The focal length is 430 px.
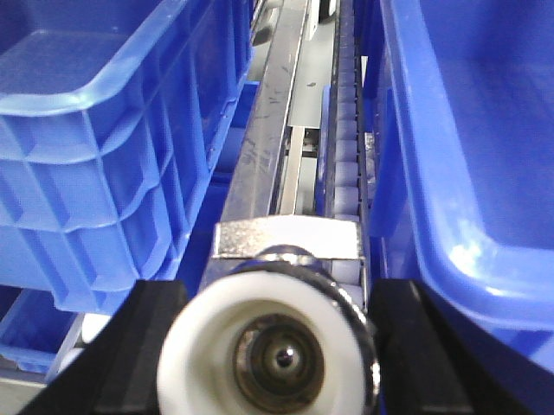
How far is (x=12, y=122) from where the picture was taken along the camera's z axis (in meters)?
0.192

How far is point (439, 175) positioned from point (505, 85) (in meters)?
0.420

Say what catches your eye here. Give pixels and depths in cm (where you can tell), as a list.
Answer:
- blue box (467, 147)
- valve (273, 347): 10.2 cm

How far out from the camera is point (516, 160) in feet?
1.356

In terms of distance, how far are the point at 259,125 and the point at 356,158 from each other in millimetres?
113

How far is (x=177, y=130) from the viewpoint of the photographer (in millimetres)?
325

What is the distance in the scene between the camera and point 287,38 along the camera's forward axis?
0.583 metres

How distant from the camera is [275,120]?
41.6cm

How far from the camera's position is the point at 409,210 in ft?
0.564

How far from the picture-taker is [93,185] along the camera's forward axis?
0.744 feet

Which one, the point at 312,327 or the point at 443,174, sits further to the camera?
the point at 443,174

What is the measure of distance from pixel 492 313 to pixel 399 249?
102 mm

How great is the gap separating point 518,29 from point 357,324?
52.3cm

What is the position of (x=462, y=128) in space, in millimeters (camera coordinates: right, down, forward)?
(190, -67, 440)

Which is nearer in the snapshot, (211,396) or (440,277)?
(211,396)

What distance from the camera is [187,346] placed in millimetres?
83

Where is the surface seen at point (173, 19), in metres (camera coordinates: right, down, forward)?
(-0.064, -0.110, 0.270)
